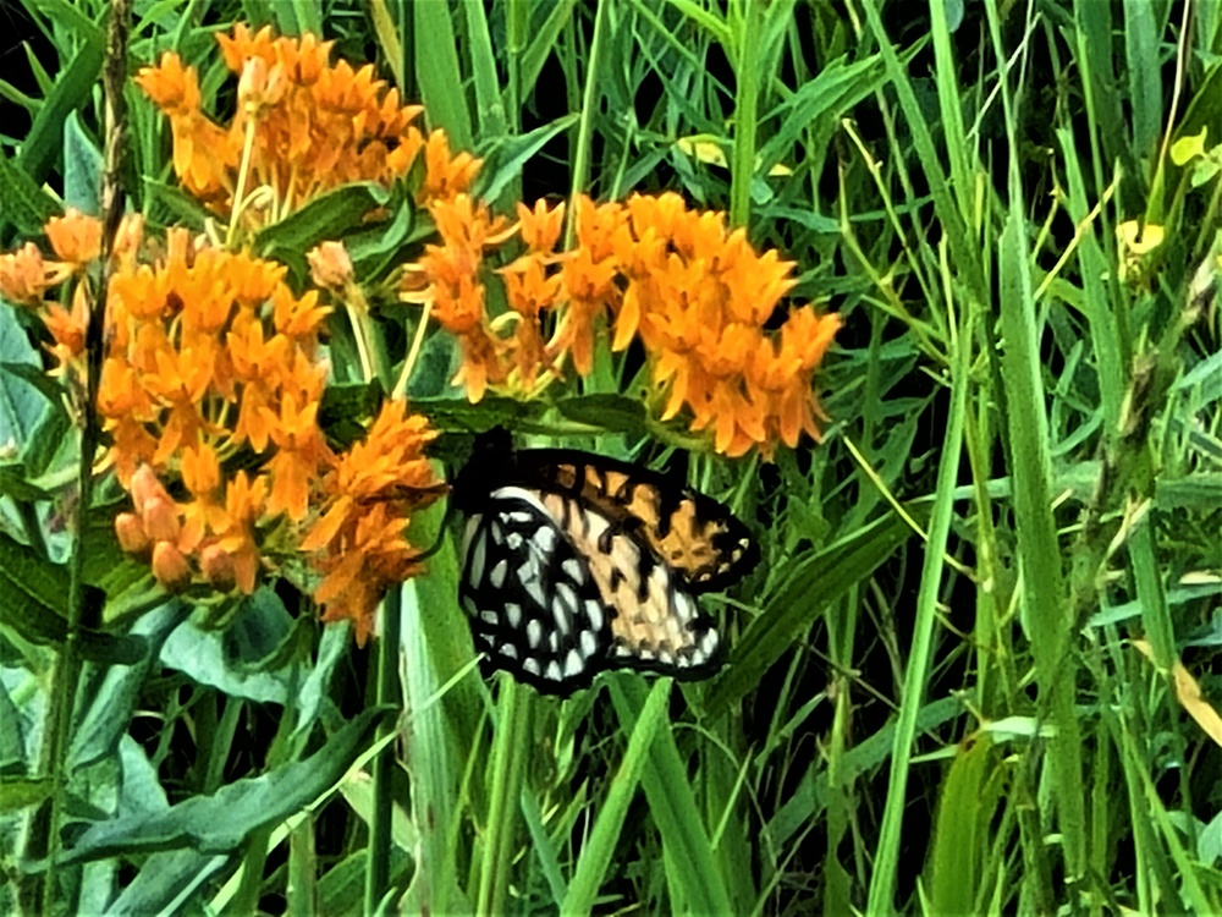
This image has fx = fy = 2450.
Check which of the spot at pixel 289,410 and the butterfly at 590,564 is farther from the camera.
butterfly at 590,564
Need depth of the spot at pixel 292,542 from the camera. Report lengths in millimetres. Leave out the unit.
345
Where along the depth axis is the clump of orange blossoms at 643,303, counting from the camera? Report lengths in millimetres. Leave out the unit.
372
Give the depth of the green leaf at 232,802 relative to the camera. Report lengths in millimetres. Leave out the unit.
354
